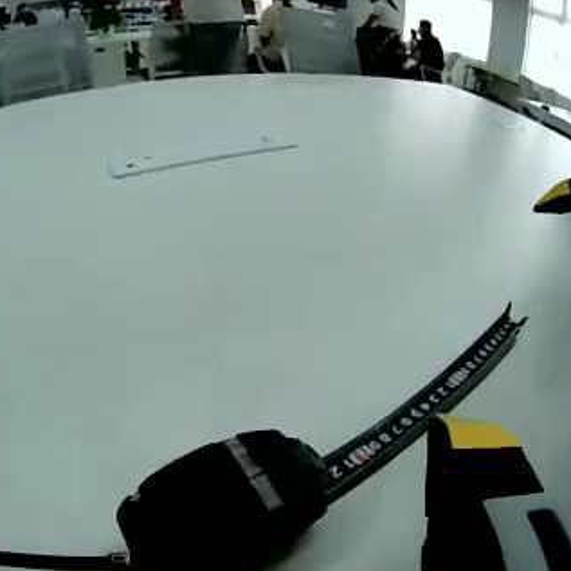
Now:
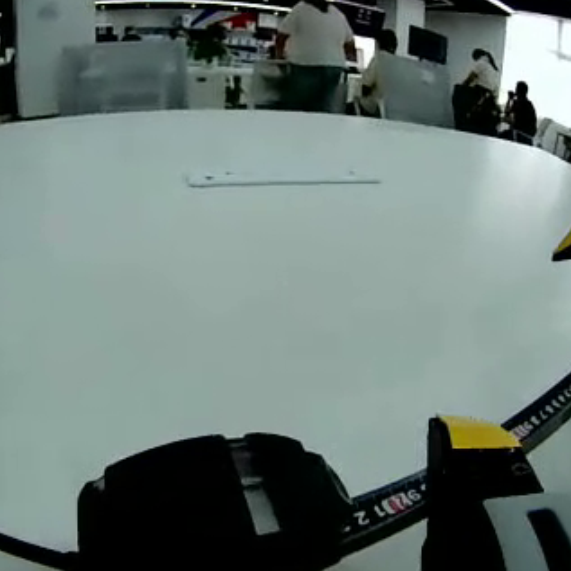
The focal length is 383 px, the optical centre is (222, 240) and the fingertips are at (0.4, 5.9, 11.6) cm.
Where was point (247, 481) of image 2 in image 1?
[251, 473]
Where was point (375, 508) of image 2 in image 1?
[345, 462]
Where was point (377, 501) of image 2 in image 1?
[345, 455]
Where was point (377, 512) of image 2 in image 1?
[347, 464]
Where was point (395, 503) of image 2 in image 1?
[360, 454]
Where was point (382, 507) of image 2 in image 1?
[350, 459]
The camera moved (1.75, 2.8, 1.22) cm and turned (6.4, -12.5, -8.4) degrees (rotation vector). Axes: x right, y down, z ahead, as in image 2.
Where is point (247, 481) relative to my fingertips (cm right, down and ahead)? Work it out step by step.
Match in image 1: (251, 473)
Lens distortion: too large to triangulate
Depth by eye ≈ 7.4 cm
Right of the camera ≈ 0.6 cm
Down from the camera ≈ 5.5 cm
Offset = (right, down, depth) - fingertips = (0.6, 5.5, 7.4) - (0.4, 5.9, 11.6) = (0.2, -0.4, -4.2) cm
Is that point where the fingertips would close? maybe
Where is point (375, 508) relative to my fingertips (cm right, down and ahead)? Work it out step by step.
Match in image 1: (345, 462)
Lens distortion: too large to triangulate
Depth by eye ≈ 13.0 cm
Right of the camera ≈ 6.8 cm
Down from the camera ≈ 12.0 cm
Offset = (right, down, depth) - fingertips = (6.8, 12.0, 13.0) - (0.4, 5.9, 11.6) = (6.4, 6.1, 1.4) cm
Is that point where the fingertips would close? no
